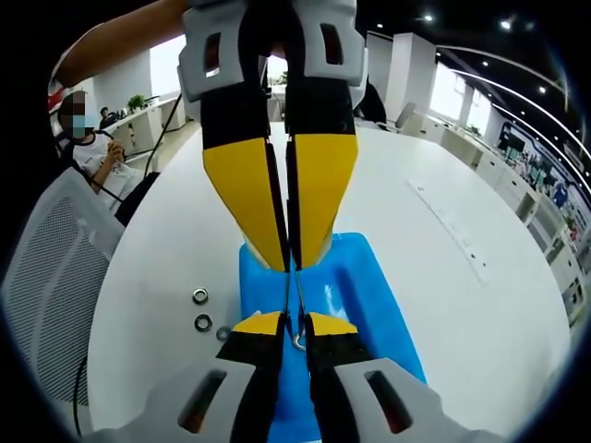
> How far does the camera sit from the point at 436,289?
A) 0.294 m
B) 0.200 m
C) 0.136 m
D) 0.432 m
B
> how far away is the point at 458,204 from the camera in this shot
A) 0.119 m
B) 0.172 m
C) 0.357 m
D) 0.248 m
C
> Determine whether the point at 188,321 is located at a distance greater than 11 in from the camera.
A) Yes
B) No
B
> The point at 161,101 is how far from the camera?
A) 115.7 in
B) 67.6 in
A
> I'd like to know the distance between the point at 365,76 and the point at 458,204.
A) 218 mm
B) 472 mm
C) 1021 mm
B
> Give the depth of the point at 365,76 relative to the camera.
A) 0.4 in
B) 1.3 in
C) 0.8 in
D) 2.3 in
D
